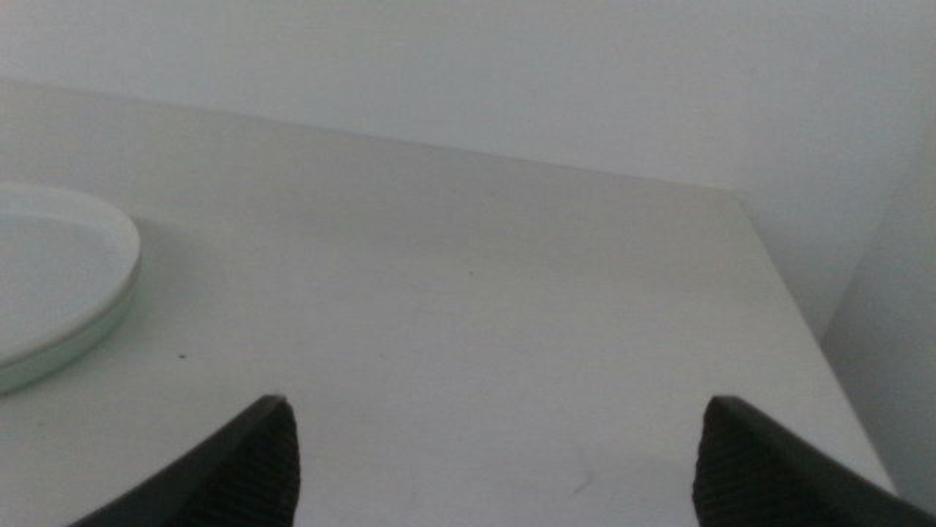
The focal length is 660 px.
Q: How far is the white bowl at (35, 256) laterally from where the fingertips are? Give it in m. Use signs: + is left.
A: 0.259
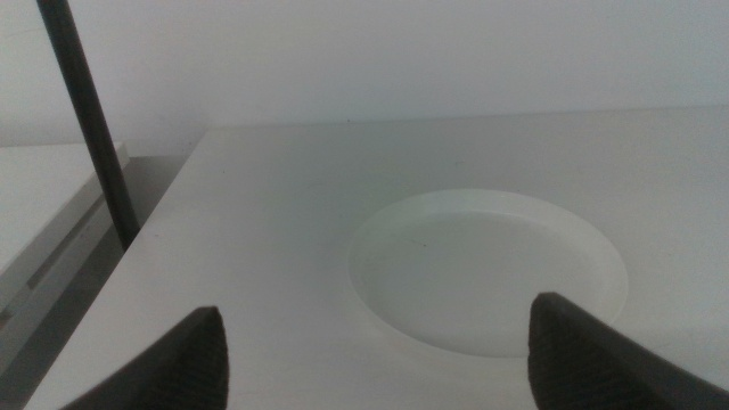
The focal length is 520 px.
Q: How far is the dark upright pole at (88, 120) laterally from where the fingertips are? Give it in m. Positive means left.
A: 0.210
